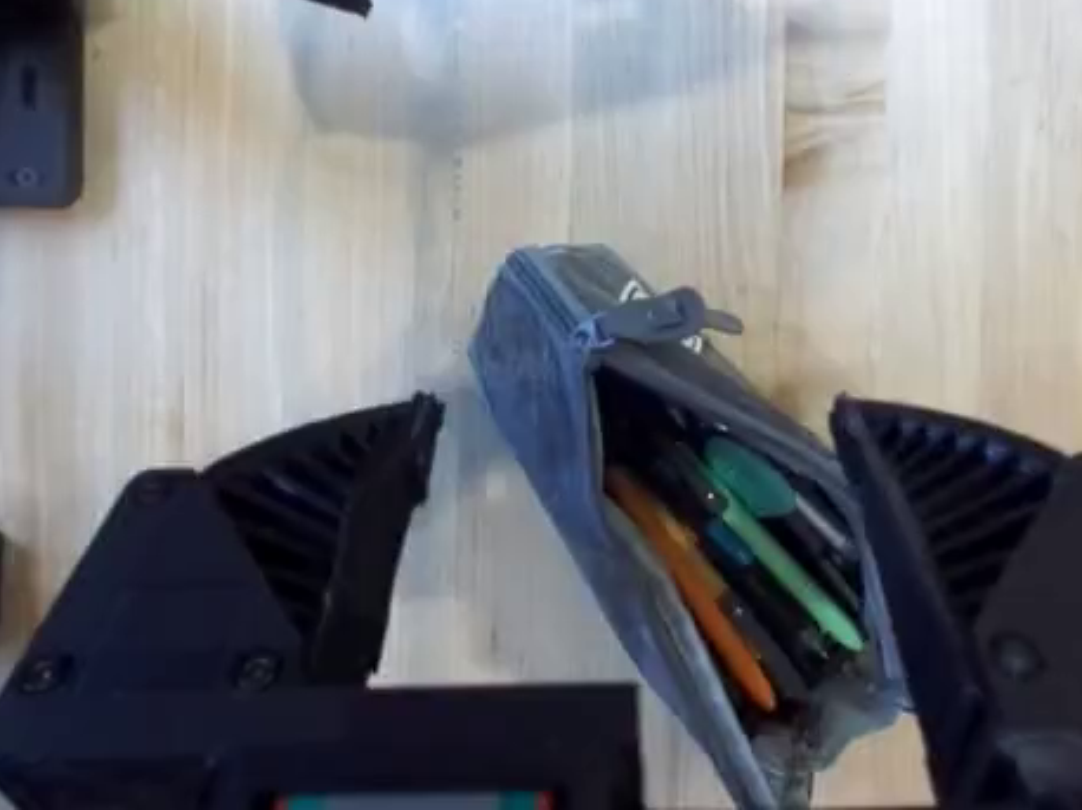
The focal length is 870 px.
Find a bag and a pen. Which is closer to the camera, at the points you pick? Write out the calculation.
Bag: at (601, 369), depth ≈ 29.8 cm
Pen: at (695, 575), depth ≈ 33.9 cm
Comparison: 29.8 < 33.9
Closer: bag
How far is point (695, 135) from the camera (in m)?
0.371
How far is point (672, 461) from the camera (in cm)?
33.7
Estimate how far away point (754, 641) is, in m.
0.336
